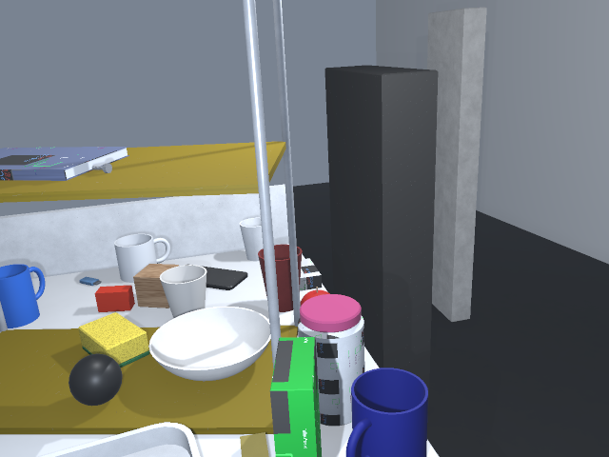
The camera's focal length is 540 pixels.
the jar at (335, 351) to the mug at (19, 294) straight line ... 62.8 cm.
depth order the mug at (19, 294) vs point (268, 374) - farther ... The mug at (19, 294).
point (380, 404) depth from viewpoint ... 64.6 cm.
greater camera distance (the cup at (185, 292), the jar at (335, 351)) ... The cup.
